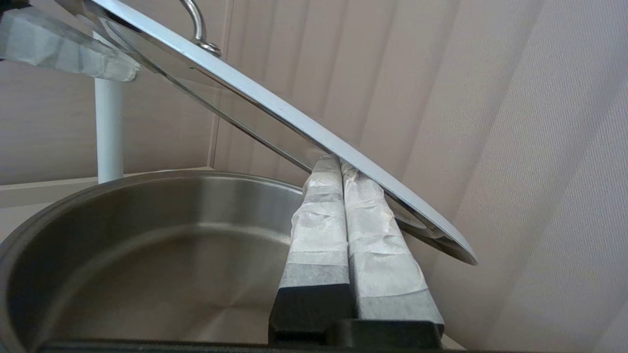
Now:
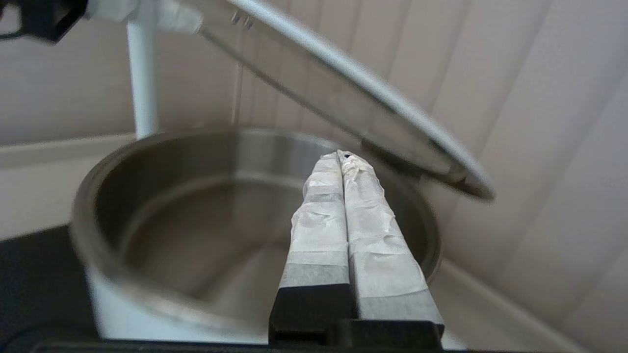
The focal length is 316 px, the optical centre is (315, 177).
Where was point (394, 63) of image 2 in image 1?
[368, 111]
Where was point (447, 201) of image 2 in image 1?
[426, 254]
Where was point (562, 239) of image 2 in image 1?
[549, 298]
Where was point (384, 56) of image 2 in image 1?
[358, 104]
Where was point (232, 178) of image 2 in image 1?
[194, 229]
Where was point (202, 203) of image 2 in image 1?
[158, 257]
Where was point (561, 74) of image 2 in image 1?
[533, 125]
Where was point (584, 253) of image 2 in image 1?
[575, 314]
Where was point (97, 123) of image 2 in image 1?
[54, 166]
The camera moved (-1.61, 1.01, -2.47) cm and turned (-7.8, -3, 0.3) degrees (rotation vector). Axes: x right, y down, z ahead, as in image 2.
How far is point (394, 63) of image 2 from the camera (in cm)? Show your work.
In image 1: (368, 111)
Lens distortion: small
Corrected for the turn = (368, 111) rotated by (7.8, 3, -0.3) degrees = (387, 63)
Shift in x = 387 − 394 = -7 px, too small to triangulate
Depth ≈ 43.6 cm
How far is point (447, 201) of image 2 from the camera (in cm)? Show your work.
In image 1: (426, 254)
Lens distortion: small
Corrected for the turn = (426, 254) rotated by (7.8, 3, -0.3) degrees = (442, 210)
Shift in y = 210 − 201 = 9 px, too small to triangulate
Depth ≈ 40.7 cm
